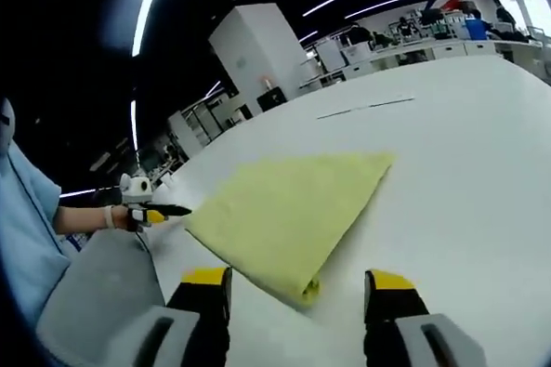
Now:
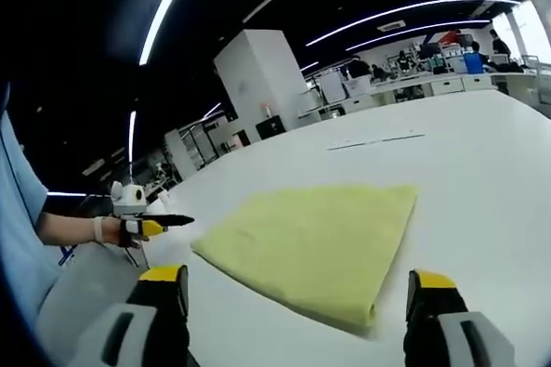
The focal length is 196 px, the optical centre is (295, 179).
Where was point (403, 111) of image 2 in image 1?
[397, 76]
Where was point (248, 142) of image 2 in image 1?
[251, 116]
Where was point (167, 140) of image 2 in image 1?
[171, 123]
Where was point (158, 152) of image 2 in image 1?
[163, 136]
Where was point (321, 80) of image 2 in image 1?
[320, 49]
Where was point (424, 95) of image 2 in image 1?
[426, 60]
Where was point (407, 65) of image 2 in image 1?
[409, 31]
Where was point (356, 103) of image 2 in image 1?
[356, 70]
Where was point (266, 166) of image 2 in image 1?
[258, 139]
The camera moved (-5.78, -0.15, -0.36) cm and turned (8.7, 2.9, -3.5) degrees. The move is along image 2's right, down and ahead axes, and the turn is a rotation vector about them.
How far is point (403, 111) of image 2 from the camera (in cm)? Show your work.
In image 1: (397, 76)
Lens distortion: too large to triangulate
Depth by eye ≈ 68.1 cm
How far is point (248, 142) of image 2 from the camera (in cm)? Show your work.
In image 1: (251, 116)
Lens distortion: small
With the camera's turn undone = (251, 116) rotated by (-8.7, -2.9, 3.5) degrees = (245, 144)
Disparity in x = 245 − 248 = -3 px, too small to triangulate
Depth by eye ≈ 354.9 cm
